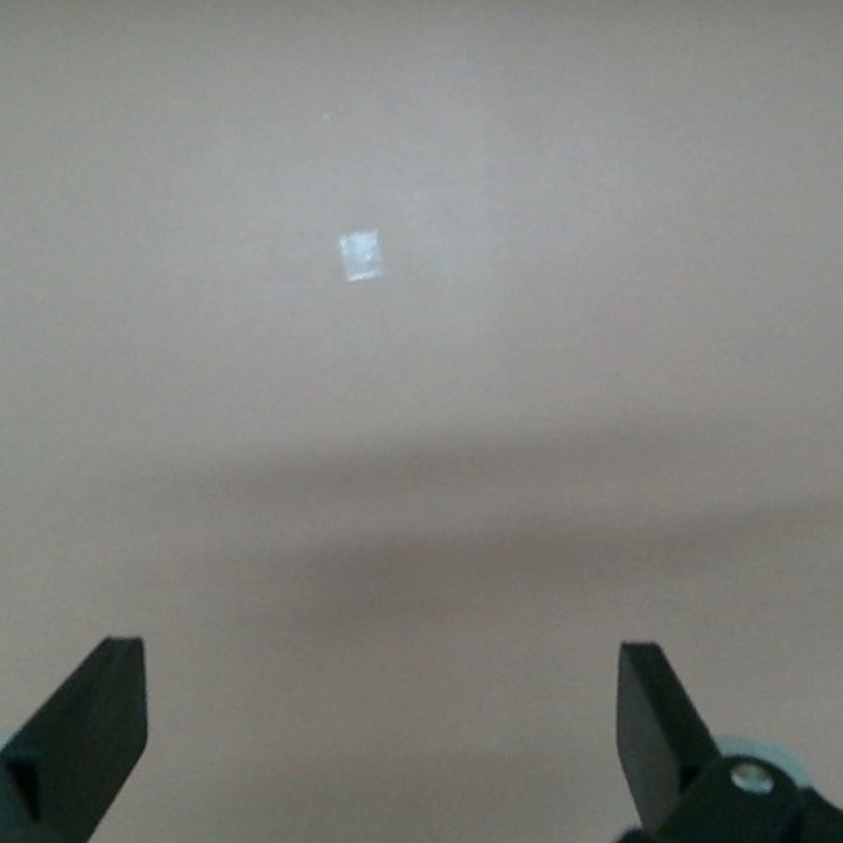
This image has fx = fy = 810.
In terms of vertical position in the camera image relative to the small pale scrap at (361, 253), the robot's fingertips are further down.
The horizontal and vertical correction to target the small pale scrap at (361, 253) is 3.9 centimeters to the left and 9.6 centimeters up.
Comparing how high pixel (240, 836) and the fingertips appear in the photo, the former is lower.
